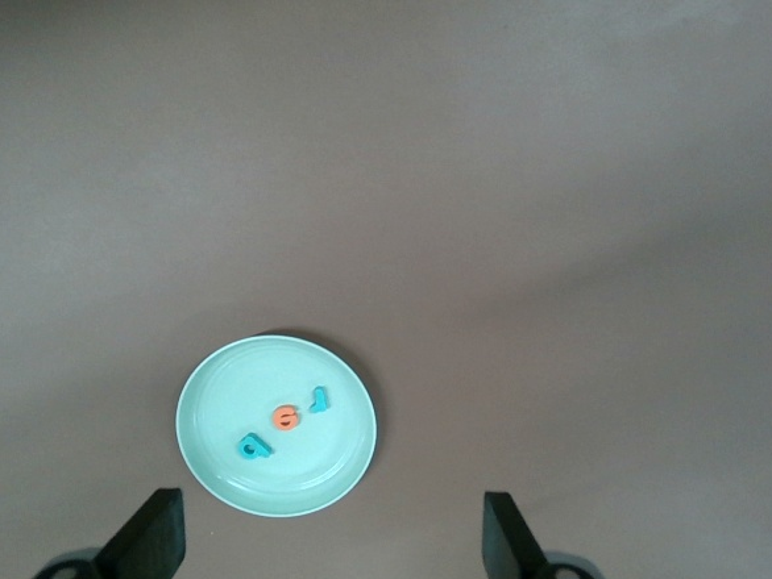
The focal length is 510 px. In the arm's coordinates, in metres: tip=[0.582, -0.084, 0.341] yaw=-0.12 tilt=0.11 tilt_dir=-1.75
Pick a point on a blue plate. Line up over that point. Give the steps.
Blue plate: at (277, 427)
Where the gripper would land: (359, 300)
Offset right in the picture ≈ -0.086 m
Offset up in the picture ≈ -0.130 m
Picture right, in the arm's axes = (cos(yaw), sin(yaw)) = (cos(-0.12), sin(-0.12)) = (0.993, -0.120)
Picture up, in the arm's axes = (-sin(yaw), cos(yaw)) = (0.120, 0.993)
Move = offset right * picture right + offset up * picture up = -0.086 * (0.993, -0.120) + (-0.130) * (0.120, 0.993) = (-0.101, -0.119) m
New position = tip + move = (0.582, -0.084) + (-0.101, -0.119) = (0.481, -0.203) m
Length of the move = sqrt((-0.101)^2 + (-0.119)^2) = 0.156 m
Lined up already (within 0.02 m)? 0.156 >= 0.02, so no
